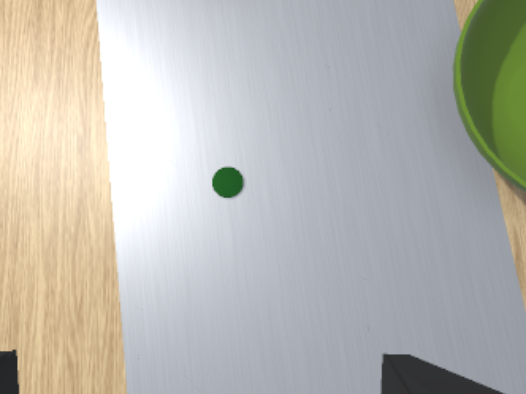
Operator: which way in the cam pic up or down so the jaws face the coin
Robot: up
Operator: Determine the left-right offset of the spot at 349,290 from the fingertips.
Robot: right by 9.1 cm
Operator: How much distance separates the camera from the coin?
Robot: roughly 38.7 cm
